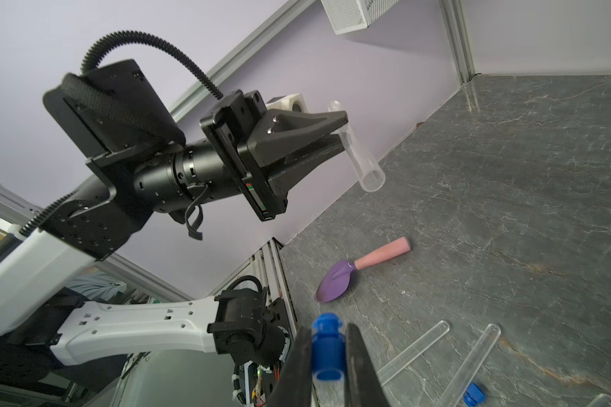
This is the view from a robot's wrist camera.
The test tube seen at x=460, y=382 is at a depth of 27.5 centimeters.
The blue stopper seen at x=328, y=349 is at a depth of 8.4 centimeters.
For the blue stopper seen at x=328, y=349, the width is 1.2 centimeters.
